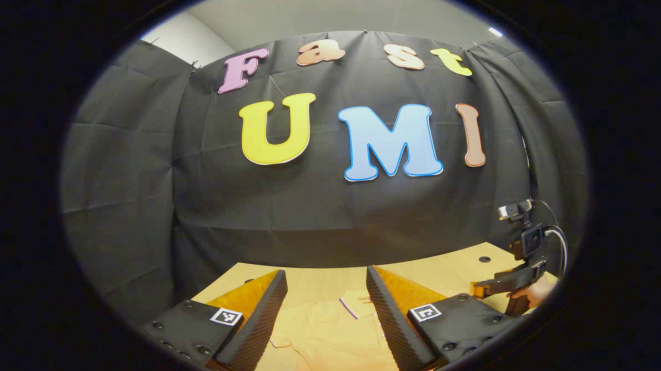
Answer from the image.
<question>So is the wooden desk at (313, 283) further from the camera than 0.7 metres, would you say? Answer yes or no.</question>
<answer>no</answer>
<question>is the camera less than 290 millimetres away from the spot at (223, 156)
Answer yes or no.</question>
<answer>no</answer>
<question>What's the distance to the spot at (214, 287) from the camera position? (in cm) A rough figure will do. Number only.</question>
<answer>42</answer>
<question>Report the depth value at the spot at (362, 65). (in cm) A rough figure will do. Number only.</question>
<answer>62</answer>
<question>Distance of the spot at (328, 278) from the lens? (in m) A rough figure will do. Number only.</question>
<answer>0.54</answer>
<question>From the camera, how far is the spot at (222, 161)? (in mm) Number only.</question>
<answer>671</answer>
